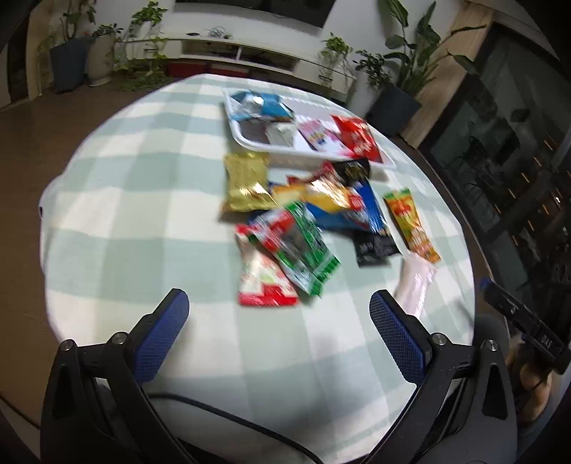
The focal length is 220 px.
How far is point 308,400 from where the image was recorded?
12.8cm

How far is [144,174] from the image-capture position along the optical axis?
20.6cm

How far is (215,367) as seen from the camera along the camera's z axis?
12.7 centimetres

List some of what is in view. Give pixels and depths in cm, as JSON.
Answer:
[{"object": "white tray", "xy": [251, 142], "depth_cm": 24.2}]

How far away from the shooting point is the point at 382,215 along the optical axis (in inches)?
9.02

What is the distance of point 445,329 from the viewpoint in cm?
21.3

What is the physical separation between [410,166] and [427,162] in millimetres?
2342

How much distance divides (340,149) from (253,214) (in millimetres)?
204

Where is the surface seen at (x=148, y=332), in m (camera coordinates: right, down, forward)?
(-0.050, 0.041, 0.067)

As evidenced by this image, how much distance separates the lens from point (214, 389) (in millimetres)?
117

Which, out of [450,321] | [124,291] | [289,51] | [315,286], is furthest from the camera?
[289,51]

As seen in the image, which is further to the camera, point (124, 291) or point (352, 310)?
point (352, 310)

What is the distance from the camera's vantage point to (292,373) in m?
0.140

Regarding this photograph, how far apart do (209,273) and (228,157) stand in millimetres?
147

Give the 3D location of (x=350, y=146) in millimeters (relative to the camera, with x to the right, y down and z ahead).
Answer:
(123, -139, 354)

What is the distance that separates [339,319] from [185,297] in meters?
0.134

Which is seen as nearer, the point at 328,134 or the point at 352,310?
the point at 352,310

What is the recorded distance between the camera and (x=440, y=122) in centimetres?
192.9
